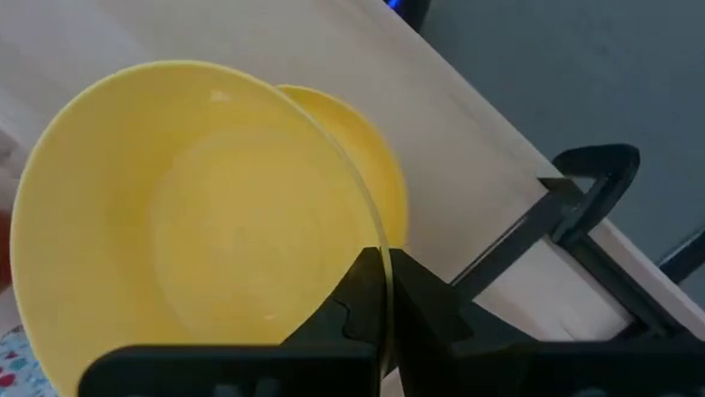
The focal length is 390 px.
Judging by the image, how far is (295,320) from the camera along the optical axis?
0.15 metres

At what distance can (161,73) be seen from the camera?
10.8cm

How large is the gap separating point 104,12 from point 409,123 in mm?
200

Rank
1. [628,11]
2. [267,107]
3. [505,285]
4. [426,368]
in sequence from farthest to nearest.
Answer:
[628,11] → [505,285] → [267,107] → [426,368]

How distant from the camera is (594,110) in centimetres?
114.3

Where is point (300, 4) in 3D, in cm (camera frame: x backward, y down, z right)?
(-22.1, -11.2, -3.0)

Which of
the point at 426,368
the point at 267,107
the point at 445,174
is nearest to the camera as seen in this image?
the point at 426,368

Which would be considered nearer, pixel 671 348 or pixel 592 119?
pixel 671 348

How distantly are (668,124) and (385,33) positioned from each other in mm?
1282

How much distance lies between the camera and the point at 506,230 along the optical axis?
21.7 cm

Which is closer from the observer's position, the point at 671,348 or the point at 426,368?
the point at 671,348

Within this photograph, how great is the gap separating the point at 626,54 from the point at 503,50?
346 millimetres

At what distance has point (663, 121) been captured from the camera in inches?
44.28

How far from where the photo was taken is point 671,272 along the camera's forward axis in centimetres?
115.4

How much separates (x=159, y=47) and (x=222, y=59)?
41 millimetres

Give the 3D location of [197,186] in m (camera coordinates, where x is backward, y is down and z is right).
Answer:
(-0.146, -0.005, -0.059)

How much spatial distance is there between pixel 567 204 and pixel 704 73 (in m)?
1.34

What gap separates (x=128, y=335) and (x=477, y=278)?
15.0 cm

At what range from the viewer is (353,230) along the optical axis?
13.5 centimetres

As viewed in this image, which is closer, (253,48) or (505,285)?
(253,48)

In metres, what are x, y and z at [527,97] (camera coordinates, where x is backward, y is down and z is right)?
(-1.160, -0.303, 0.524)

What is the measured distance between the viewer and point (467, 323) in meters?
0.07

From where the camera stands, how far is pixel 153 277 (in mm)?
152
